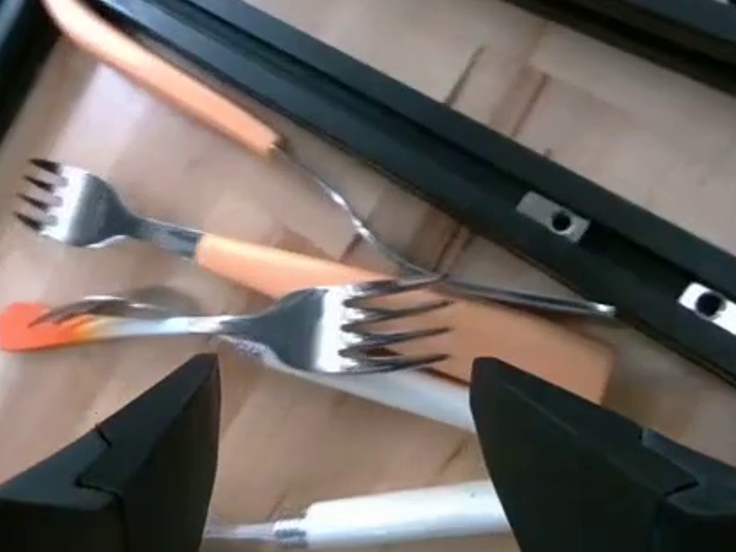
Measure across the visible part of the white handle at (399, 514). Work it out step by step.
Actual size ≈ 1.2 cm
Opposite edges: (397, 492), (402, 542)
Size in the image = √((402 - 397)² + (542 - 492)²) = 50 px
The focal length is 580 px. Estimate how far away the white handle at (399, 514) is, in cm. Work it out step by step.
Distance from the camera = focal length · actual size / size in the image = 580 · 1.2 / 50 = 13.9 cm
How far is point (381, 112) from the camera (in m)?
0.14
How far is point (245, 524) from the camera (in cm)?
16.7
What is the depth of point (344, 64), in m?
0.15
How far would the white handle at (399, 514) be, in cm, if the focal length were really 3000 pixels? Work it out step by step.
Distance from the camera = focal length · actual size / size in the image = 3000 · 1.2 / 50 = 72.0 cm
